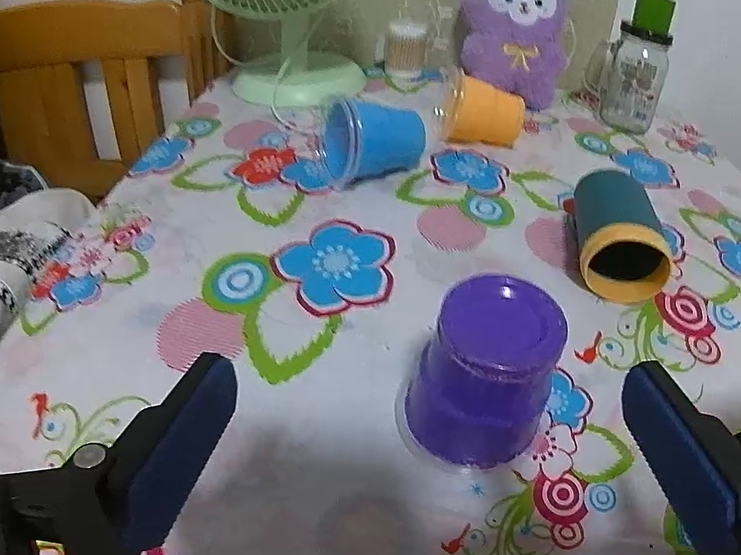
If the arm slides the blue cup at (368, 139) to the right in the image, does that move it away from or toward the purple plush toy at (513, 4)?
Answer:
Toward
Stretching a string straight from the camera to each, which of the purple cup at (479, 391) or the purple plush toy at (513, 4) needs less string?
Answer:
The purple cup
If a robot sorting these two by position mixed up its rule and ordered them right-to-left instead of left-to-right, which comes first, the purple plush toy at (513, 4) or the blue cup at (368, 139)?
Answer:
The purple plush toy
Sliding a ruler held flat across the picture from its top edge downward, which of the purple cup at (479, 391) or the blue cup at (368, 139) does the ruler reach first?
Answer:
The blue cup
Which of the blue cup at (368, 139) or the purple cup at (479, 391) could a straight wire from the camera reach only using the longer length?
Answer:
The blue cup
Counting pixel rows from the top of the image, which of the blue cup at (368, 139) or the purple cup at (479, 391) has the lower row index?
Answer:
The blue cup
